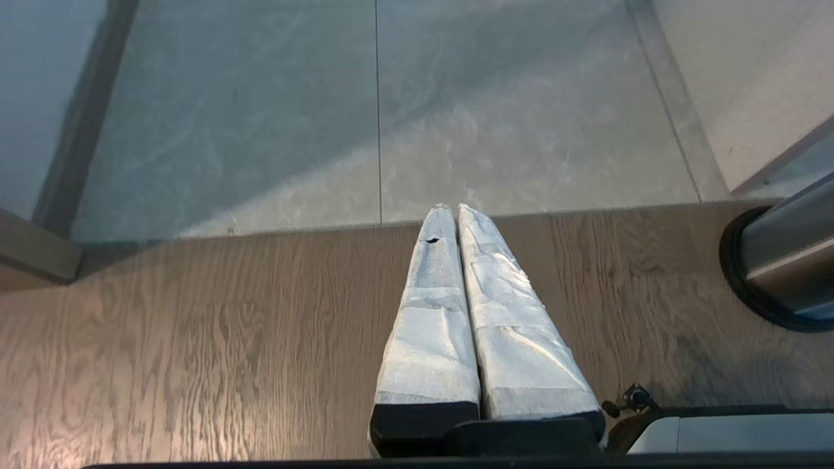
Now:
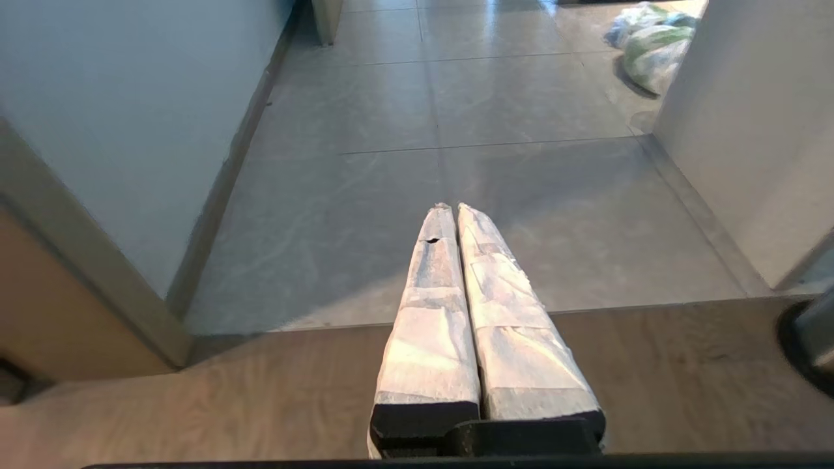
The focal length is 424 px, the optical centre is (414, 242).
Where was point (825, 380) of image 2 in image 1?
[752, 294]
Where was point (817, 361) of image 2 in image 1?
[749, 275]
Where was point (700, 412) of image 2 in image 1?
[618, 327]
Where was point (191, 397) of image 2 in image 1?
[85, 311]
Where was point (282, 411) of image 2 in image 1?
[181, 326]
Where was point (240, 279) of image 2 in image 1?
[134, 176]
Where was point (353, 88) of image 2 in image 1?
out of view
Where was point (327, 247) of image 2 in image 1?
[234, 137]
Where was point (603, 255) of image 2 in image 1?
[551, 147]
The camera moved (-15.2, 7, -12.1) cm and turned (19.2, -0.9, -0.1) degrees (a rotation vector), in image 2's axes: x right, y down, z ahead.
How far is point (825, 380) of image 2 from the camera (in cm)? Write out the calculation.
Same point in image 1: (752, 294)
Lens distortion: small
With the camera's turn undone = (752, 294) rotated by (-19.2, 0.9, 0.1) degrees = (800, 453)
Disparity in y = 453 - 380 = 73 px
Pixels from centre = 453 - 242 = 211 px
Depth = (focal length * move down - pixels from centre * move ahead) / disparity = (424 * 7 - 211 * (-12.1)) / 73 = (2968 - (-2553.1)) / 73 = 5521.1 / 73 = 75.6 cm
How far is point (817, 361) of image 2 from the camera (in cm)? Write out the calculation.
Same point in image 1: (749, 275)
Lens distortion: small
With the camera's turn undone = (749, 275) rotated by (-19.2, 0.9, 0.1) degrees = (791, 430)
Disparity in y = 430 - 361 = 69 px
Pixels from centre = 430 - 242 = 188 px
Depth = (focal length * move down - pixels from centre * move ahead) / disparity = (424 * 7 - 188 * (-12.1)) / 69 = (2968 - (-2274.8)) / 69 = 5242.8 / 69 = 76.0 cm
